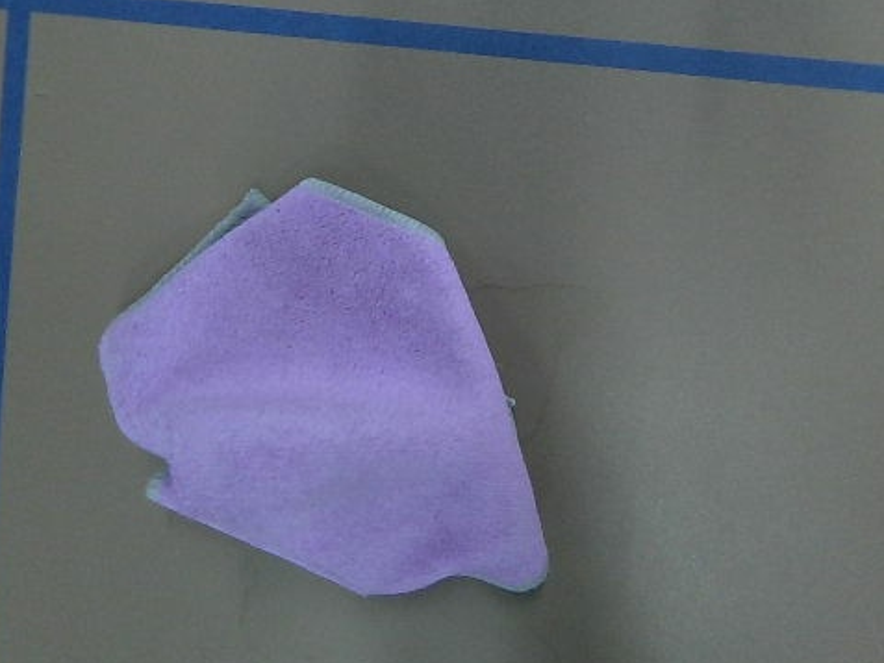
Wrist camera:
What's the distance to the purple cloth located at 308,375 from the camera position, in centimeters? 31 cm
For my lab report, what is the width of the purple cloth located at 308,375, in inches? 6 in
